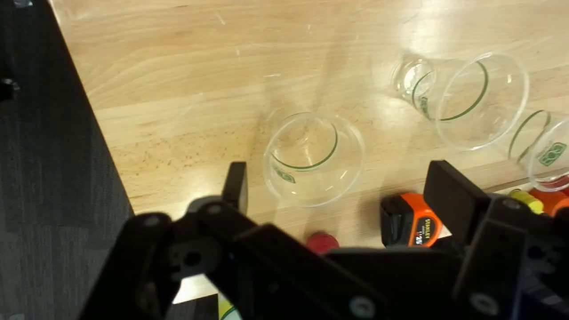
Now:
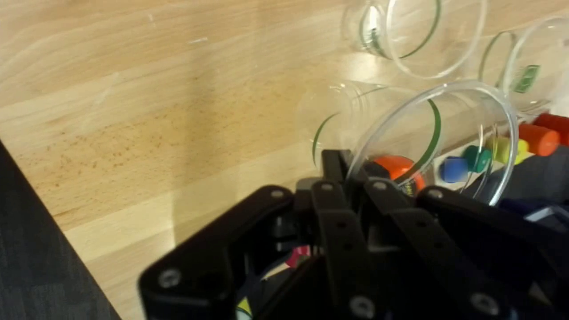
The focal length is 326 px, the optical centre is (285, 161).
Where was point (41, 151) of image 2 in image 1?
[130, 146]
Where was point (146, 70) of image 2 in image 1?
[225, 93]
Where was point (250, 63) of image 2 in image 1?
[312, 99]
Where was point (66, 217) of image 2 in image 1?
[139, 200]
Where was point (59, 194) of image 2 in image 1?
[137, 181]
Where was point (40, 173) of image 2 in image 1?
[126, 162]
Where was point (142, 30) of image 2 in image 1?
[229, 61]
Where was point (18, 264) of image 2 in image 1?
[52, 204]
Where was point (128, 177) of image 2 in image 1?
[193, 176]
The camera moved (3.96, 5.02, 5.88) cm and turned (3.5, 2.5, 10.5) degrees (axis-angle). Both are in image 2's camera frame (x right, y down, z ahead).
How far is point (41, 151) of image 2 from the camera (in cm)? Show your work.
In image 1: (130, 146)
Lens distortion: small
Without the rotation = (130, 146) rotated by (-3.5, -2.5, -10.5) degrees = (114, 196)
Shift in x = 114 - 41 = 73 px
Pixels from centre = 114 - 285 = -171 px
Depth = (focal length · move right - pixels from centre · move ahead) / shift = (326 · 3.96 - (-171) · 5.88) / 73 = (1290.96 - (-1005.48)) / 73 = 2296.44 / 73 = 31.5 cm
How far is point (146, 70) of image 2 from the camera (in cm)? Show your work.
In image 1: (225, 93)
Lens distortion: small
Without the rotation = (225, 93) rotated by (-3.5, -2.5, -10.5) degrees = (201, 126)
Shift in y = 126 - 70 = 56 px
Pixels from centre = 126 - 161 = -35 px
Depth = (focal length · move down - pixels from centre · move ahead) / shift = (326 · 5.02 - (-35) · 5.88) / 56 = (1636.52 - (-205.8)) / 56 = 1842.32 / 56 = 32.9 cm
